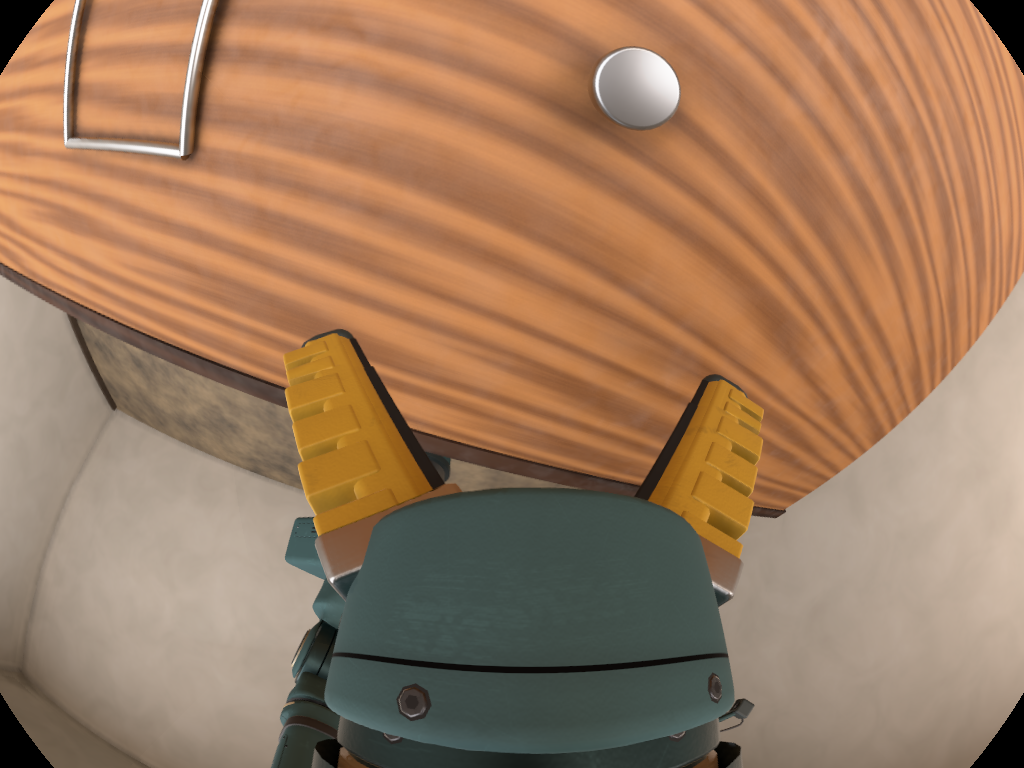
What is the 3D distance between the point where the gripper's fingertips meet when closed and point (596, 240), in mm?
225

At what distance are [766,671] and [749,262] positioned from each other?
257.1 centimetres

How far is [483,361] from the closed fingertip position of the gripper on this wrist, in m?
0.280

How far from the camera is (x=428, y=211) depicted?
27.2 cm

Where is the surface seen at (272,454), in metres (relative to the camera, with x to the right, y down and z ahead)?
(-1.666, 0.490, 2.093)

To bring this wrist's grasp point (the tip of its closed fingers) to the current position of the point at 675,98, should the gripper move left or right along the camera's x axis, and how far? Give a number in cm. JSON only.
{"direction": "right", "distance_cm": 9.8}

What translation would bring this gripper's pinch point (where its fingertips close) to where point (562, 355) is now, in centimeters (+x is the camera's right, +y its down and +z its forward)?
(4.9, -3.2, 27.0)

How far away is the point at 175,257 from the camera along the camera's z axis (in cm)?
26.9

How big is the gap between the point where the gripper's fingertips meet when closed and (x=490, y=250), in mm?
218

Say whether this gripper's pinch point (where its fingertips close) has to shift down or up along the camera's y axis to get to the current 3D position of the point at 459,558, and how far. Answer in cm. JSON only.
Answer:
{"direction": "down", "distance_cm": 1.9}

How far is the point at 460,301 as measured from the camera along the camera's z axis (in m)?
0.338

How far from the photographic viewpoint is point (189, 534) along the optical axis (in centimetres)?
173.0

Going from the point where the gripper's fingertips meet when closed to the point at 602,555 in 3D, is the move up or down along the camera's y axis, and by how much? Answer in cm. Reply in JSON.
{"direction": "down", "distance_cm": 1.9}

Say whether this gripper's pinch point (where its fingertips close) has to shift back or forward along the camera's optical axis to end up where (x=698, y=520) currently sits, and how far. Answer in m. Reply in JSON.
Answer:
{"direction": "back", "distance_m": 0.056}

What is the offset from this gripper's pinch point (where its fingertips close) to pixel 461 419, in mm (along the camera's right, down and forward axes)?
(-72, 45, 349)

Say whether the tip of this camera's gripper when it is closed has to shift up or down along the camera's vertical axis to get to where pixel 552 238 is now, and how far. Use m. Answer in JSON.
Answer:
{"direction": "up", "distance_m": 0.126}

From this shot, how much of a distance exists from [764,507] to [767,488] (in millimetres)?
143

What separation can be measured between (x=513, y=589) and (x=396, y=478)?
0.037m

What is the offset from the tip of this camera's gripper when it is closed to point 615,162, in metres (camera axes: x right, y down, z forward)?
(0.076, -0.177, 0.122)

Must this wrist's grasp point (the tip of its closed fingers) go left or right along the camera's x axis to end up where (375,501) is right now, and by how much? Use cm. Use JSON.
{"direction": "left", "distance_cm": 3.1}
